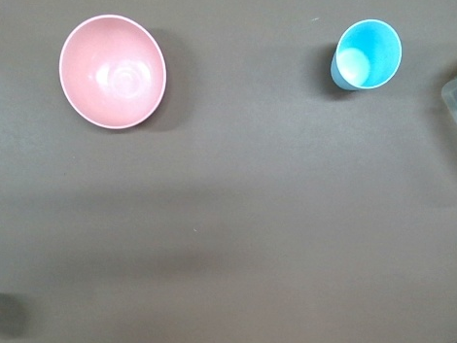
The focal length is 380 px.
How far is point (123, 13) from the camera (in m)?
0.50
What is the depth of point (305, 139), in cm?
53.3
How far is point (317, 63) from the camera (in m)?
0.51
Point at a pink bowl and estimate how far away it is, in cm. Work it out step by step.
Pixel: (112, 62)
Edge pixels: (75, 109), (150, 34)
Size in the image = sqrt((150 - 75)^2 + (109 - 34)^2) = 106 px
True size: about 13.4 cm
Depth = focal length * true size / size in the image = 380 * 13.4 / 106 = 48.0 cm
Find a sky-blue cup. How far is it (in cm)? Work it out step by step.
Pixel: (369, 51)
Edge pixels: (366, 19), (366, 88)
Size in the image = 88 - 19 = 69 px
True size: about 8.8 cm
Depth = focal length * true size / size in the image = 380 * 8.8 / 69 = 48.5 cm
